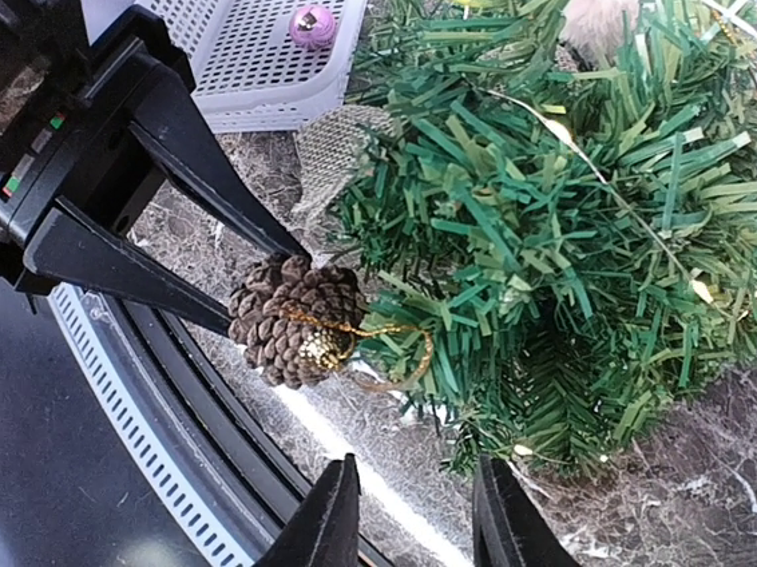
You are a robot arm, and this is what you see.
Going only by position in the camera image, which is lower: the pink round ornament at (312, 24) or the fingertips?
In the camera image, the fingertips appear lower than the pink round ornament at (312, 24).
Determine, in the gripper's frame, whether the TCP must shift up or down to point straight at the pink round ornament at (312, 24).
In the gripper frame, the vertical direction toward the pink round ornament at (312, 24) is up.
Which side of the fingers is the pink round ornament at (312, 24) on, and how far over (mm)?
The left/right gap between the gripper fingers and the pink round ornament at (312, 24) measures 100 mm left.
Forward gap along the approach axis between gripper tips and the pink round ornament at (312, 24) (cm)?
The forward distance from the fingertips along the approach axis to the pink round ornament at (312, 24) is 39.1 cm.
